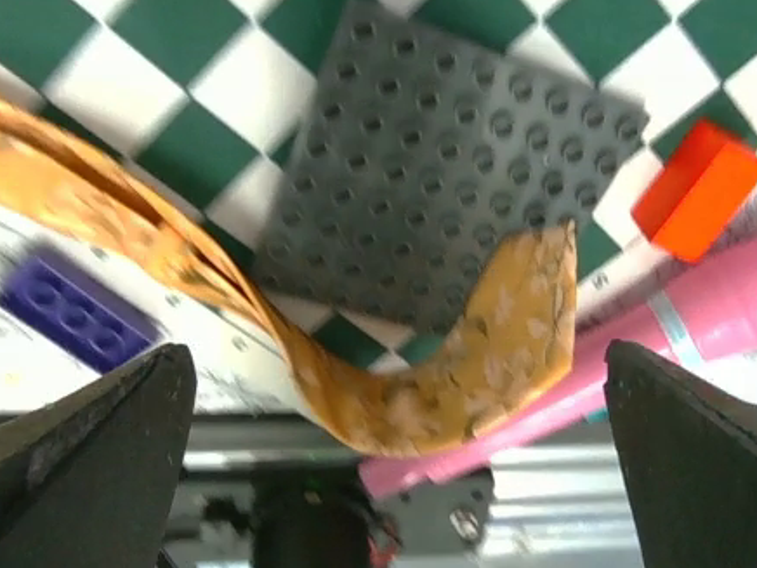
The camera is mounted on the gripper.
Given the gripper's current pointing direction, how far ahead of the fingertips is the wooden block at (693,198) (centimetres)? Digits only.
13.3
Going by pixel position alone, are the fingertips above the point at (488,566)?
yes
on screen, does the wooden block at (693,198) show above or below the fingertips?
above
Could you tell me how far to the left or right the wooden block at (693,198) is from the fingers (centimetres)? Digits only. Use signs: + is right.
+11.9
